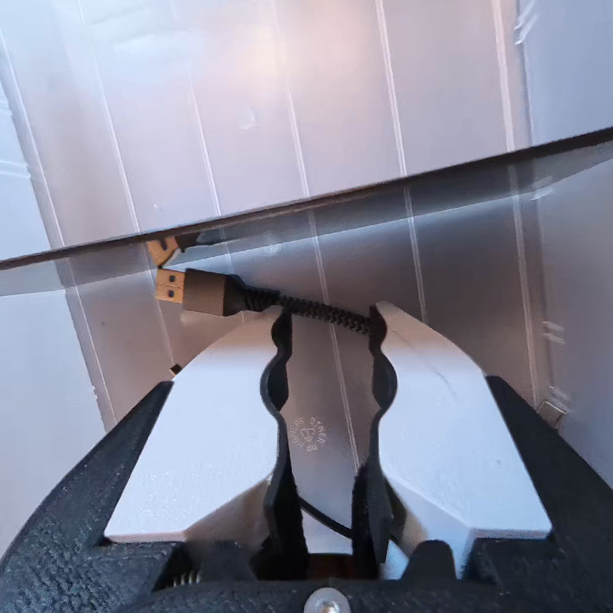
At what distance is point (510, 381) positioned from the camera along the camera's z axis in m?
0.135

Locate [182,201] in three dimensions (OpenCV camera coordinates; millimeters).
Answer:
(-46, -38, 158)

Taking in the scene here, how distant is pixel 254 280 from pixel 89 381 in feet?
0.292

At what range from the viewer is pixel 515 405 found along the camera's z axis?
82mm

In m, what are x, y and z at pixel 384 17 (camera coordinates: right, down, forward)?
(0.026, -0.092, 0.135)

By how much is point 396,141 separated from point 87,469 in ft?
0.418

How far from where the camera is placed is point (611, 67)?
0.085m

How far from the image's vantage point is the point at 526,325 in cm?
13.3

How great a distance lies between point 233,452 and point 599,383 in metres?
0.098

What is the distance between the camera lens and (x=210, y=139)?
0.152 metres

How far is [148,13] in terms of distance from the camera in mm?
152

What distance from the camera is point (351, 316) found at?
14.5 centimetres

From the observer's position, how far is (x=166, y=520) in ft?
0.207

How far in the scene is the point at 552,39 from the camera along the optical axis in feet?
0.355

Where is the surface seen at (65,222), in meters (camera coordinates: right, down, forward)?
(-0.095, -0.032, 0.171)
